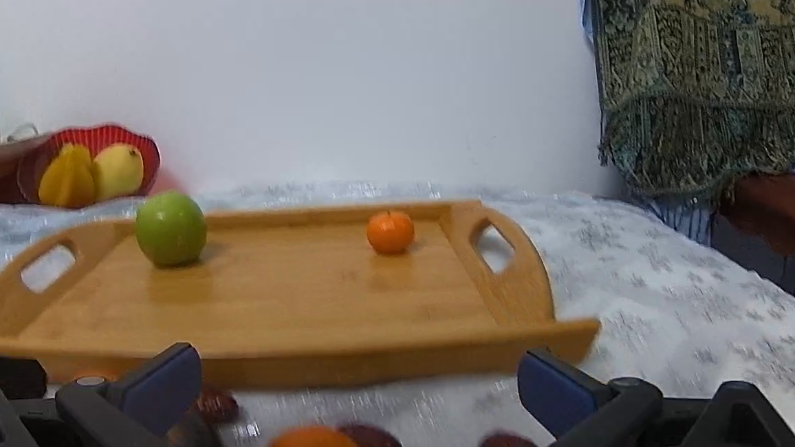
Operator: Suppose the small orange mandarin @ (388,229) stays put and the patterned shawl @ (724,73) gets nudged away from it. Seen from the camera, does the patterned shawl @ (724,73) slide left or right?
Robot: Right.
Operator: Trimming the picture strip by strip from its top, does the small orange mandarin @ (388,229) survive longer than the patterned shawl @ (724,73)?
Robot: Yes.
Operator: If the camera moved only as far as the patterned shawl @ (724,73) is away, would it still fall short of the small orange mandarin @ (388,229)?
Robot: No.
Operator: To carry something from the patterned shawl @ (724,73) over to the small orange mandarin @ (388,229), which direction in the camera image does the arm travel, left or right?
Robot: Left.
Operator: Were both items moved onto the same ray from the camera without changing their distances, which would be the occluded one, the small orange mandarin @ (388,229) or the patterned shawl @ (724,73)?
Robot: The patterned shawl.
